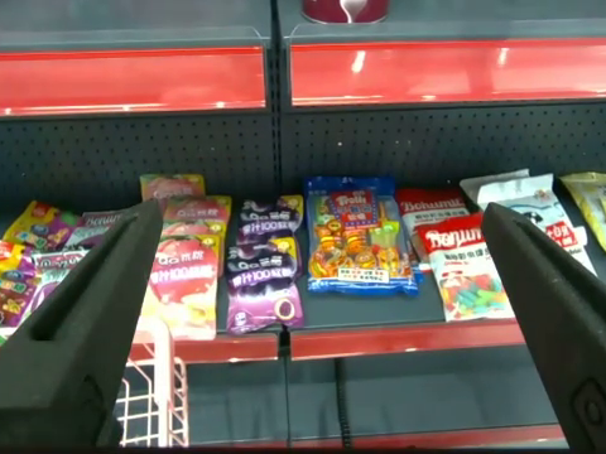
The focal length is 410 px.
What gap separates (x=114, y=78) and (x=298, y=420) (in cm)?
80.1

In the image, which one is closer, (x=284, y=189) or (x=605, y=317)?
(x=605, y=317)

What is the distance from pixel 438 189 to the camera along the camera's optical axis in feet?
2.55

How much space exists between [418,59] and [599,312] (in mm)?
230

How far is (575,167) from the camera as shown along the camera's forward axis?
79.6 cm

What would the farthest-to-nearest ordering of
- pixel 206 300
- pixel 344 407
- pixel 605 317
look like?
1. pixel 344 407
2. pixel 206 300
3. pixel 605 317

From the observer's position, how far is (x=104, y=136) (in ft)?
2.14

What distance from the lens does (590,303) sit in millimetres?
90

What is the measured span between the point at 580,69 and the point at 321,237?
41.6cm

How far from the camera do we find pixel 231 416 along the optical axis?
0.86 metres

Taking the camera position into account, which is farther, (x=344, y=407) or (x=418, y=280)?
(x=344, y=407)

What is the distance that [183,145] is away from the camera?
0.68m

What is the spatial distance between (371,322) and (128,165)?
47.8 cm

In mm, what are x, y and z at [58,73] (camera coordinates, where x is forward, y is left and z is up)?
(267, 161, 101)

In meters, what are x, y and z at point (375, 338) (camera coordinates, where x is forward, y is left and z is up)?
(0.593, -0.105, -0.163)

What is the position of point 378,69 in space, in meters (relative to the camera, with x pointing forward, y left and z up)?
(0.278, -0.051, 0.105)

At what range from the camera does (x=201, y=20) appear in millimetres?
284

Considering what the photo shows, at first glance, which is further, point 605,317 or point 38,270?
point 38,270

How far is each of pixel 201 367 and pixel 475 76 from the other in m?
0.83

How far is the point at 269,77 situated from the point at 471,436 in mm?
905

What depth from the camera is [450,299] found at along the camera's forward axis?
61.0cm

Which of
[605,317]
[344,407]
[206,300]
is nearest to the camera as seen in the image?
[605,317]

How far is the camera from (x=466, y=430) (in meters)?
0.89
